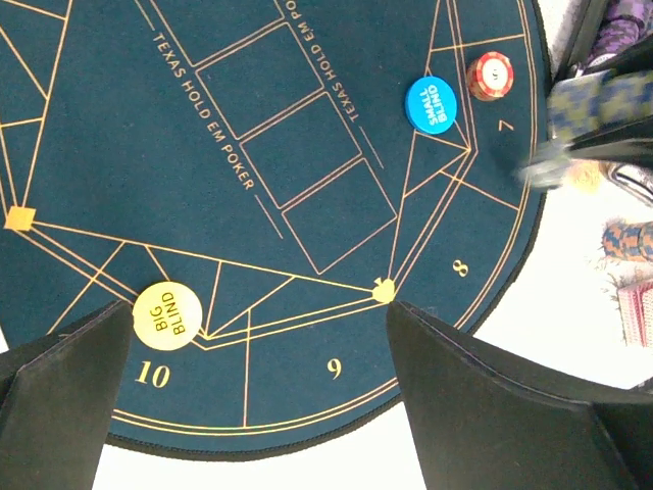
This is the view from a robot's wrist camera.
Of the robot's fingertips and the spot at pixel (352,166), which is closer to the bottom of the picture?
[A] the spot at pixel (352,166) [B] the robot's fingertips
[B] the robot's fingertips
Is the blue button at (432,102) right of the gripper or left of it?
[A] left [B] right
[B] right
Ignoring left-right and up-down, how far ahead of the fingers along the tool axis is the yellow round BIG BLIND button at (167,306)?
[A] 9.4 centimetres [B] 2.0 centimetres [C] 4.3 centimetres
[A] 9.4 centimetres
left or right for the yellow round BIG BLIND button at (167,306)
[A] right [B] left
[B] left
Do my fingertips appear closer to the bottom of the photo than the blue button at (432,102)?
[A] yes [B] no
[A] yes
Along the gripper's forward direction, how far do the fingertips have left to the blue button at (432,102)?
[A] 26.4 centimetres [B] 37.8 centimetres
[A] 26.4 centimetres
